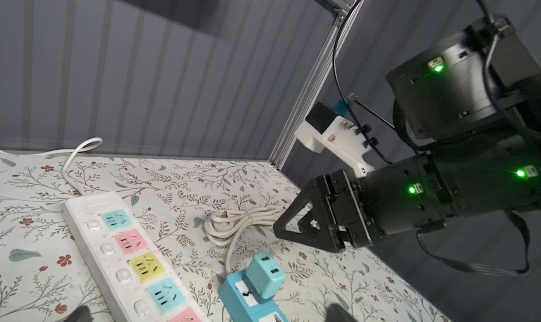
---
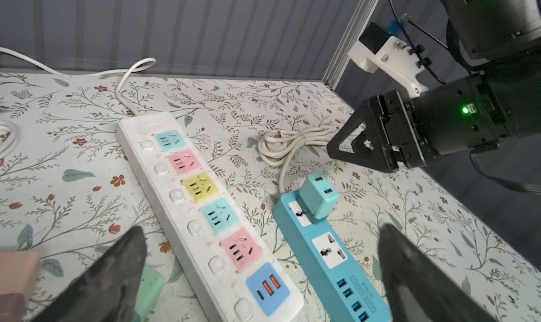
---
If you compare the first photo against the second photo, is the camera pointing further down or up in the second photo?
Down
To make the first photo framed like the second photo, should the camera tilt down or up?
Down
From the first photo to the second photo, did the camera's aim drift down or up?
Down
